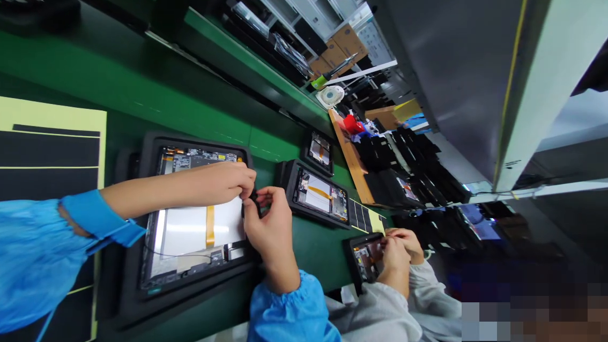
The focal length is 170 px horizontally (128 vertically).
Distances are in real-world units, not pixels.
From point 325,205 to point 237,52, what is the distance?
77.5 cm

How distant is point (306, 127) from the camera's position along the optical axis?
0.669 metres

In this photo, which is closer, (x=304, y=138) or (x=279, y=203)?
(x=279, y=203)

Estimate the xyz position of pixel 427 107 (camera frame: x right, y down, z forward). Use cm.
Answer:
(70.5, -48.6, 100.3)

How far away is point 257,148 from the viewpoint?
0.403 meters

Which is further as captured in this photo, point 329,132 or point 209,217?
point 329,132

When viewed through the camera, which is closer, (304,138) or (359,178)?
(304,138)

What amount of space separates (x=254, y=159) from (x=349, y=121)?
2.792ft

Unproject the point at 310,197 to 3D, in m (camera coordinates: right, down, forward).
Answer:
(0.012, 0.081, 0.394)

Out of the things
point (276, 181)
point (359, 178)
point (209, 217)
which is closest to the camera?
point (209, 217)

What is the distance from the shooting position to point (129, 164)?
181mm

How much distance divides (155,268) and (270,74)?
0.868m

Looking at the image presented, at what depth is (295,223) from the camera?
0.395 m

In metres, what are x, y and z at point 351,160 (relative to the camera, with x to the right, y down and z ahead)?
(0.215, -0.068, 0.792)

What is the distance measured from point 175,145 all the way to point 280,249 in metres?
0.236

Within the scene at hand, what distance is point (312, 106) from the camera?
0.921m

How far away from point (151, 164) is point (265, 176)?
216 mm

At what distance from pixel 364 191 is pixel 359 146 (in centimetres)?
34.4

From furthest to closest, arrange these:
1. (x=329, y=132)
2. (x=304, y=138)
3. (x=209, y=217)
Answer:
(x=329, y=132)
(x=304, y=138)
(x=209, y=217)

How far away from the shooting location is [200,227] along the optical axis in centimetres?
20.1

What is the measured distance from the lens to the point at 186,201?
6.40 inches

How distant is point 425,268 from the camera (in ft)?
2.231

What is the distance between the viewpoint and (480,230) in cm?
116.3
